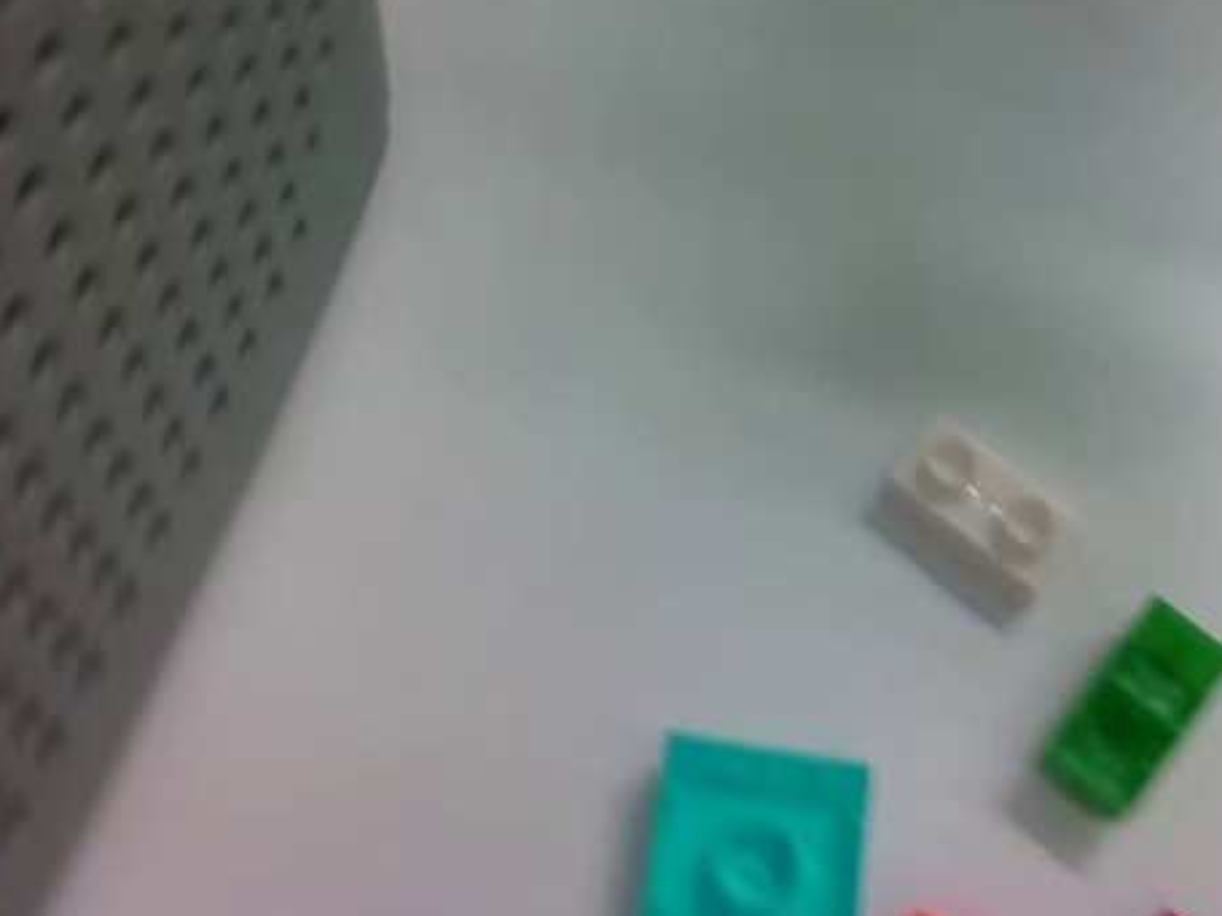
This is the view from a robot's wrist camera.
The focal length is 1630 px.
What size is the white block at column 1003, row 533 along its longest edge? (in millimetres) About 29mm
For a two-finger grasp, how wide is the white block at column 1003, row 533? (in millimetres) About 18mm
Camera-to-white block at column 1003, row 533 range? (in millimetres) About 270mm
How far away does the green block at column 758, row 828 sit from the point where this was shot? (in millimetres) About 245mm
